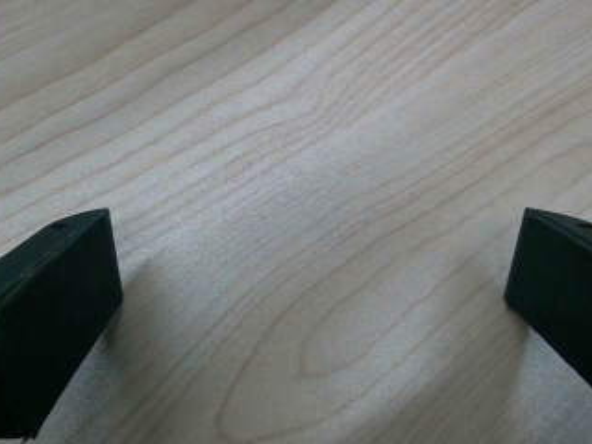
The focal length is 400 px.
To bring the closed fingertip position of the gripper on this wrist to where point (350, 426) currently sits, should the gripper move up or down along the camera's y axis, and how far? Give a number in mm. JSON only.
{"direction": "down", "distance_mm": 29}

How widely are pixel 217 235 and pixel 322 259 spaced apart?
0.019 m

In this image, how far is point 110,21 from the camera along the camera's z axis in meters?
0.094

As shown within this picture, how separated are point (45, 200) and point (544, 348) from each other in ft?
0.301

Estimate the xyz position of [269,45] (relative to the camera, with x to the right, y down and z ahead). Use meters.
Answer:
(-0.006, -0.041, 0.092)

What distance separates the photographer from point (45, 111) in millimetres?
82

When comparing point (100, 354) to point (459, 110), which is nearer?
point (100, 354)

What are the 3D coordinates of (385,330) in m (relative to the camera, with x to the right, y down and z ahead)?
(0.015, 0.018, 0.067)

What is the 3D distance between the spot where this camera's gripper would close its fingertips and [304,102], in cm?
3.8

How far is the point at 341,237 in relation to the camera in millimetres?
73

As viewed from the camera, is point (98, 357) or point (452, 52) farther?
point (452, 52)

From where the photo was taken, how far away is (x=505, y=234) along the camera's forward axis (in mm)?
75

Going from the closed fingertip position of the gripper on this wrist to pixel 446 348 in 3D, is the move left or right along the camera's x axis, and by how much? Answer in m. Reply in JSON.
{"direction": "right", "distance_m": 0.019}

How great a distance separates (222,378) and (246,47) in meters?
0.071

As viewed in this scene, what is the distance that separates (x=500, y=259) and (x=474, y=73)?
0.145 feet

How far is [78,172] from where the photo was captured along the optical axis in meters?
0.076

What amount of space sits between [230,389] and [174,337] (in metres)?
0.012

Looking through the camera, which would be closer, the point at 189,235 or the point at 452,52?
the point at 189,235

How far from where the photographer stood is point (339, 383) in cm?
6.4

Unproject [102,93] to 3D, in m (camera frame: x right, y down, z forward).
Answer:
(-0.042, -0.028, 0.085)

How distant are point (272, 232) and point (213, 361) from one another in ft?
0.080

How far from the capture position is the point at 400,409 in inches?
2.46

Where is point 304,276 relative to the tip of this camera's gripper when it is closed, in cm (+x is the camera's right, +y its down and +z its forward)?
(-0.4, 0.7, -4.2)

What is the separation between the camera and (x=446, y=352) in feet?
0.218

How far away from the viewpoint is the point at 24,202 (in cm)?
7.3
